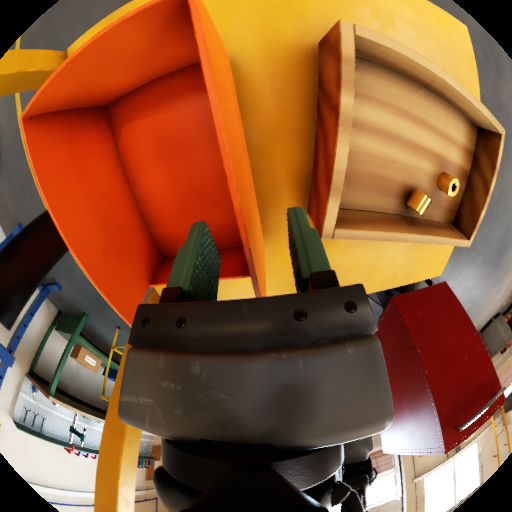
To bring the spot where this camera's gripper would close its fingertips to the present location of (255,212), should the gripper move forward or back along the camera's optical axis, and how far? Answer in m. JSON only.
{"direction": "forward", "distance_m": 0.046}

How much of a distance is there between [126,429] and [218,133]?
347 millimetres

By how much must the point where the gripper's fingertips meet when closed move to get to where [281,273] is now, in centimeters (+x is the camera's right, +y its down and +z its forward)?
(4.1, 3.9, 15.2)

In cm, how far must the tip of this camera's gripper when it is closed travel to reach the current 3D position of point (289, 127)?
12.5

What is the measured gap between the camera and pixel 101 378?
1.65 m

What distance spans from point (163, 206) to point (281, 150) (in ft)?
0.49

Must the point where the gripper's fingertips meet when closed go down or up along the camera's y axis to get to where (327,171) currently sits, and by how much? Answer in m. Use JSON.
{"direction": "up", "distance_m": 0.057}

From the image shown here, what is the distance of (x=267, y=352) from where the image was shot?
2.16 inches

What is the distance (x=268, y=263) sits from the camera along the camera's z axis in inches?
10.67

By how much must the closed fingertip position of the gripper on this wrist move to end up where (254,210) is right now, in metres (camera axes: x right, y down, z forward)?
(0.002, -0.026, 0.038)

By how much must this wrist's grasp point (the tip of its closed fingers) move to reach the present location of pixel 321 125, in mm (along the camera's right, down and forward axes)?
(64, -107, 14)

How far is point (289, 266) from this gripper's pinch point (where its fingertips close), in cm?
15.5

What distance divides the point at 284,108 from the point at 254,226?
4.92 inches

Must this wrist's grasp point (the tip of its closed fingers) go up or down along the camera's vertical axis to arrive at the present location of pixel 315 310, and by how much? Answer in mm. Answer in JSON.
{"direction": "down", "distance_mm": 32}

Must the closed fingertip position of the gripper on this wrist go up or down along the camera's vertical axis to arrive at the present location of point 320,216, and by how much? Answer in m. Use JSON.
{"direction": "up", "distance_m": 0.023}

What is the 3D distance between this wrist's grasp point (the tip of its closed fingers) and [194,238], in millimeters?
39

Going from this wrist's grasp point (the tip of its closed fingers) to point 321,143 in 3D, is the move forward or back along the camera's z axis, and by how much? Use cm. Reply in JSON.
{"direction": "forward", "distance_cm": 2.1}

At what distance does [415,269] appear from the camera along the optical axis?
0.921ft

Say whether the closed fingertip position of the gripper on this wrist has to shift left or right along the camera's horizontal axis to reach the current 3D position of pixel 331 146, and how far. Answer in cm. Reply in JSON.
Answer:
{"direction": "right", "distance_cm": 6.4}

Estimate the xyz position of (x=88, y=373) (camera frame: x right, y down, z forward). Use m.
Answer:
(-2.120, 1.487, 1.477)
